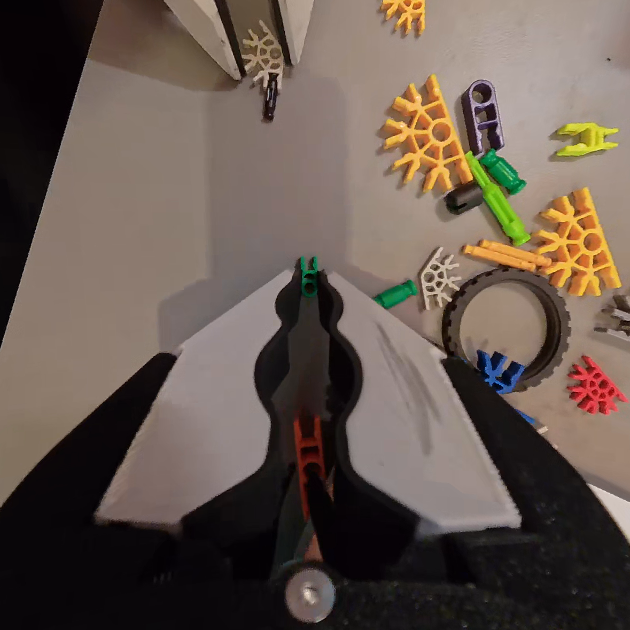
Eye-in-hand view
The spot at pixel x=270, y=498 and the spot at pixel x=607, y=146: which one is nearer to the camera?
spot at pixel x=270, y=498
I'd like the distance from the camera to the spot at pixel x=311, y=226. Use inches. Just the number.
6.1
Distance of the spot at pixel x=285, y=285 from the lens? Use inches. Just the number.
4.8
